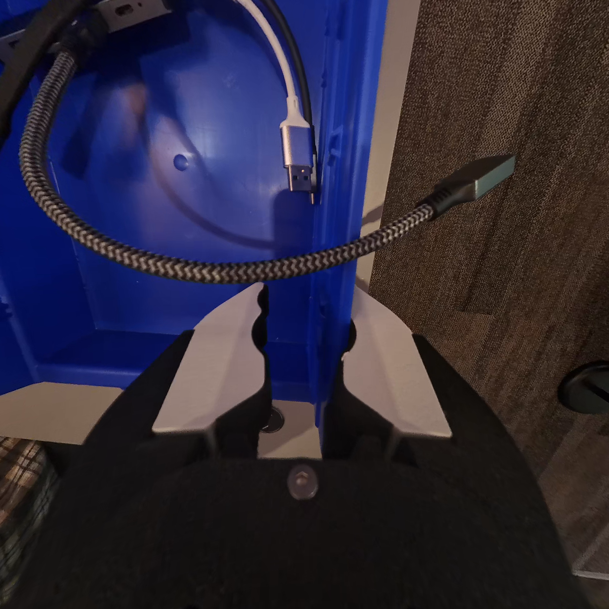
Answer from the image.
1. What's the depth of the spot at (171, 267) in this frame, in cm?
7.1cm
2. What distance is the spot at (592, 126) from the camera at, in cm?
74.5cm
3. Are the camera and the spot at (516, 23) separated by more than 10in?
Yes
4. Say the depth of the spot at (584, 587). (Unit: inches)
59.2in
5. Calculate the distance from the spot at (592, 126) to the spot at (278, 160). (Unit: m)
1.119m
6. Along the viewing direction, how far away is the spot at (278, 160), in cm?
16.7cm
